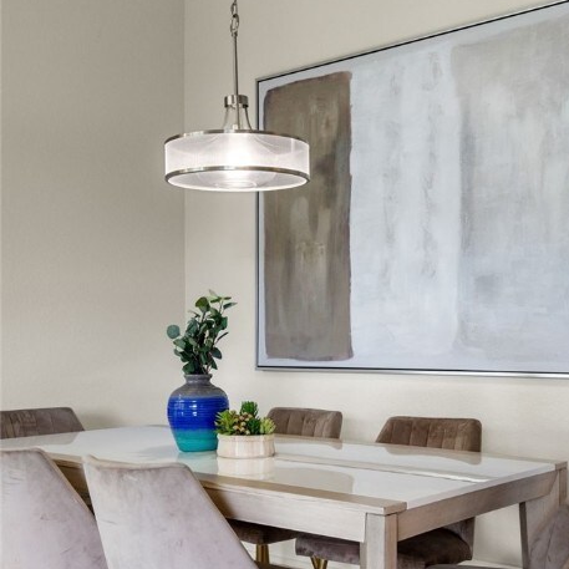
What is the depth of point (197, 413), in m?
2.676
